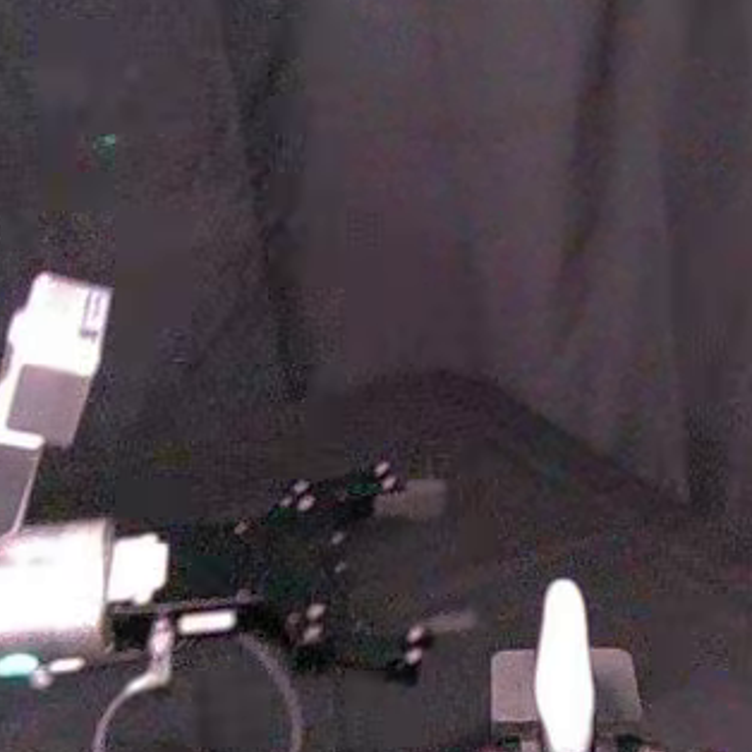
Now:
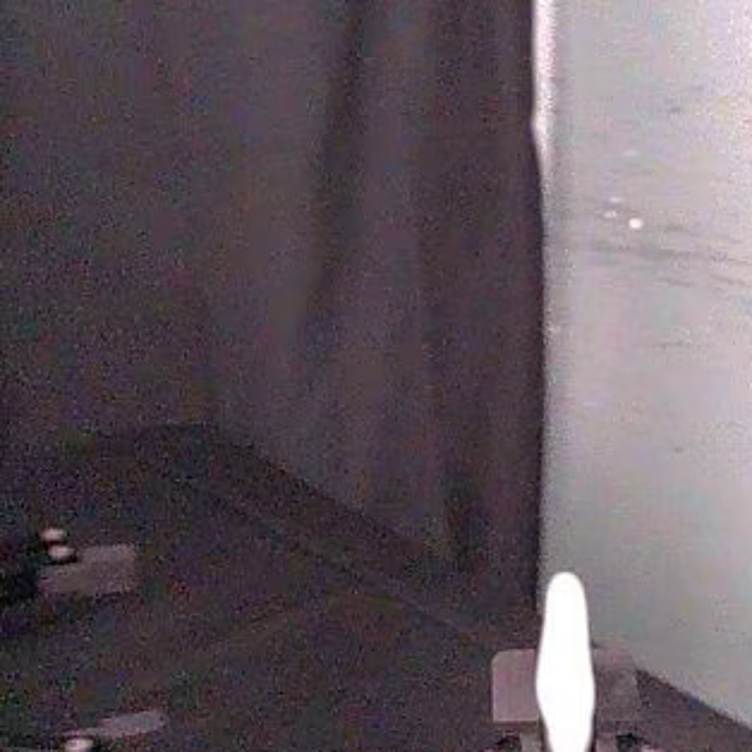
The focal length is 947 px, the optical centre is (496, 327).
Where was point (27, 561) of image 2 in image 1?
[365, 488]
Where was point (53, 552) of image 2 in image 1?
[384, 482]
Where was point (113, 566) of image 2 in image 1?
[429, 496]
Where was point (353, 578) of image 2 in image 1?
[607, 513]
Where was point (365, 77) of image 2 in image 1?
[617, 50]
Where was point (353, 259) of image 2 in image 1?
[603, 220]
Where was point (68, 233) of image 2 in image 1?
[358, 201]
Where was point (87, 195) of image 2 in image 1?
[374, 167]
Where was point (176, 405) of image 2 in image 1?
[445, 350]
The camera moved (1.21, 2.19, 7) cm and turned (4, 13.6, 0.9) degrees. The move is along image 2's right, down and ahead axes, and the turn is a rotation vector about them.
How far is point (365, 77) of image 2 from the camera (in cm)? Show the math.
Same point in image 1: (617, 50)
Lens distortion: small
Corrected for the turn = (617, 50) rotated by (-4, -13.6, -0.9) degrees = (387, 121)
Shift in y = 121 − 77 = 44 px
Pixels from centre = 121 − 327 = -206 px
Depth = (focal length × move down − pixels from centre × move ahead) / shift = (947 × 2.19 − (-206) × 7) / 44 = (2073.93 − (-1442)) / 44 = 3515.93 / 44 = 79.9 cm
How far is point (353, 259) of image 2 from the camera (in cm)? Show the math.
Same point in image 1: (603, 220)
Lens distortion: small
Corrected for the turn = (603, 220) rotated by (-4, -13.6, -0.9) degrees = (376, 287)
Shift in y = 287 − 259 = 28 px
Pixels from centre = 287 − 327 = -40 px
Depth = (focal length × move down − pixels from centre × move ahead) / shift = (947 × 2.19 − (-40) × 7) / 28 = (2073.93 − (-280)) / 28 = 2353.93 / 28 = 84.1 cm
